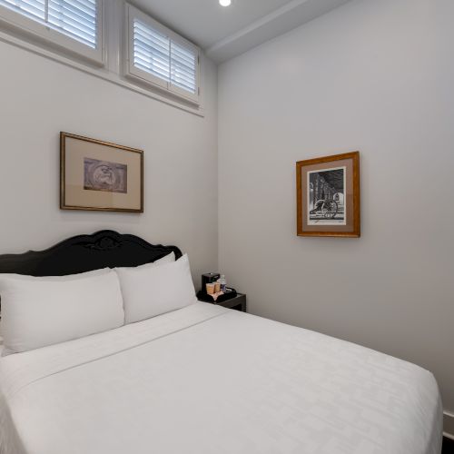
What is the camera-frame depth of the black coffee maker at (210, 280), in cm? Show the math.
Opposite edges: (205, 273), (205, 291)
Physical size across the line of sight ≈ 18.4 cm
Size in pixels = 291 - 273 = 18 px
Focal length ≈ 290 px
Distance from the camera = focal length * physical size / size in pixels = 290 * 18.4 / 18 = 296.4 cm
